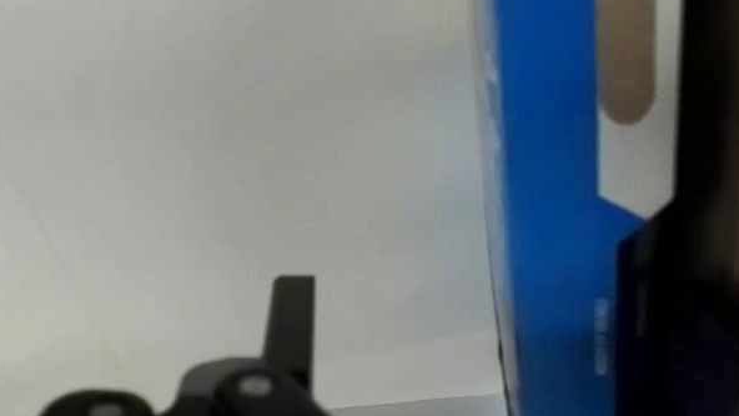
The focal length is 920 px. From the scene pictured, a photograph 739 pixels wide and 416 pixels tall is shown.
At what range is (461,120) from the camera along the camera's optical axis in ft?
1.013

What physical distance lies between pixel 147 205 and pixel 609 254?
0.198 meters

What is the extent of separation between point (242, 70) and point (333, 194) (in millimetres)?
54

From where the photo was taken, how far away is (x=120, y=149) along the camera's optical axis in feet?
1.016

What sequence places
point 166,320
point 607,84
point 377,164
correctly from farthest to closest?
point 166,320 → point 377,164 → point 607,84

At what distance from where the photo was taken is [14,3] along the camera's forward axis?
11.19 inches

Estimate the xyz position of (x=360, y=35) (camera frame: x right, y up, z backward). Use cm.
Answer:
(-0.3, 5.5, -29.4)

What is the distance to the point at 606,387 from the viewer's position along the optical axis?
0.178 meters

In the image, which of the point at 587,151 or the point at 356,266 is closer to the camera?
the point at 587,151

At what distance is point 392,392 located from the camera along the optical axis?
364mm

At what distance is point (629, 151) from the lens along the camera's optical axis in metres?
0.152

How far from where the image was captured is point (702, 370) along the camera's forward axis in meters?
0.154

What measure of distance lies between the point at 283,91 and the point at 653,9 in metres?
0.177

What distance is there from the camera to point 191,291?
338 mm

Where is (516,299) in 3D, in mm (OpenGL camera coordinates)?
(27, -17, -171)

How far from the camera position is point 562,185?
0.516 feet

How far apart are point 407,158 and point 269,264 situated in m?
0.065

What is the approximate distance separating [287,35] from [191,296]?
0.354 ft

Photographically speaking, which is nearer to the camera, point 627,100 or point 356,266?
point 627,100

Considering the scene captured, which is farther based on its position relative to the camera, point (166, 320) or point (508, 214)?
point (166, 320)

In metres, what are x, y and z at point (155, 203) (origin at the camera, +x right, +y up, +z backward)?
(-0.076, 0.002, -0.320)

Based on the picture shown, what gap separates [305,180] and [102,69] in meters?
0.077

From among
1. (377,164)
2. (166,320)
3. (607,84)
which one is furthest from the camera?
(166,320)
